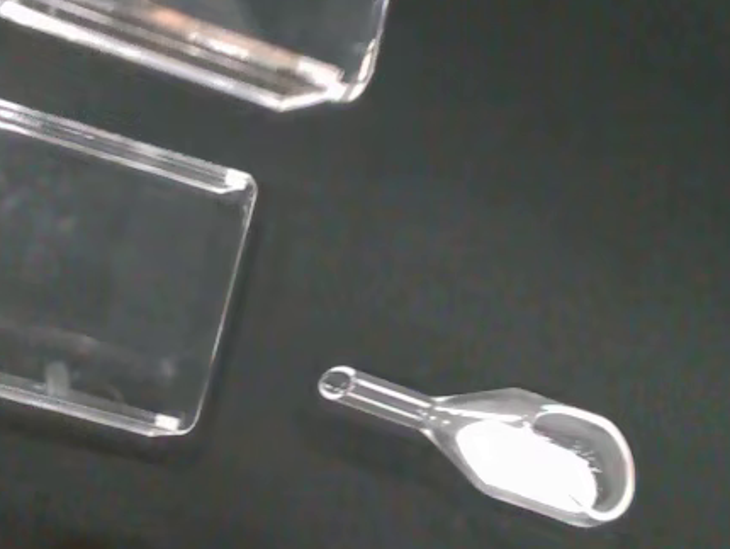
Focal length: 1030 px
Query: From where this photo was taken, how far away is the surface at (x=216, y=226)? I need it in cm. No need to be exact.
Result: The surface at (x=216, y=226) appears at a camera distance of 36 cm.
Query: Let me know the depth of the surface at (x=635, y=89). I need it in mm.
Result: From where the picture was taken, the surface at (x=635, y=89) is about 437 mm away.
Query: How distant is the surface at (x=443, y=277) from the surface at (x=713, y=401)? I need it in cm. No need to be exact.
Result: The surface at (x=713, y=401) and the surface at (x=443, y=277) sit about 11 cm from each other.
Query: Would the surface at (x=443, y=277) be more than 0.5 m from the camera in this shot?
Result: No
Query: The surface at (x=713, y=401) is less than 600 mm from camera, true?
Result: Yes
